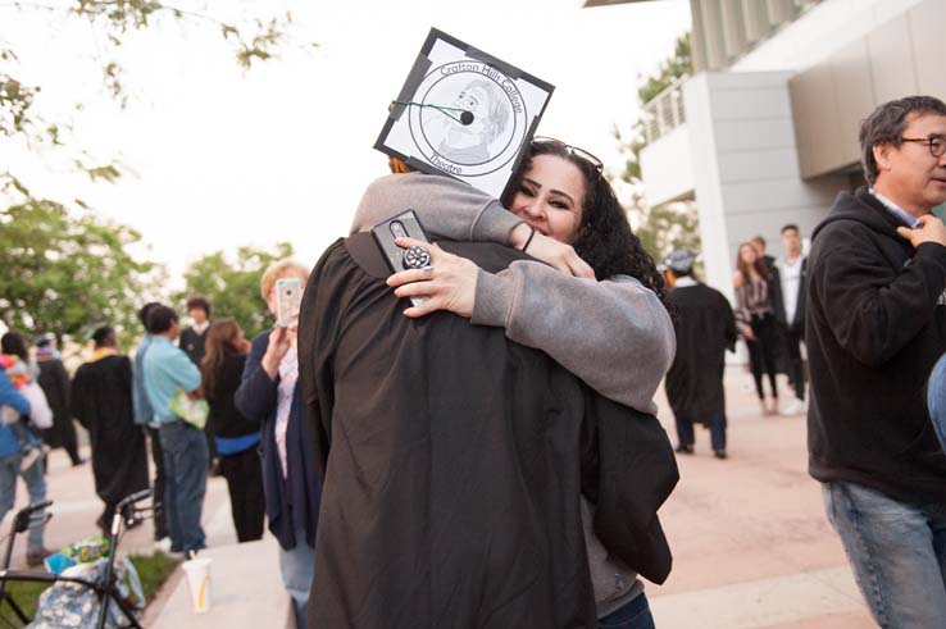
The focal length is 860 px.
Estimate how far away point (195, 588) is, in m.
3.682
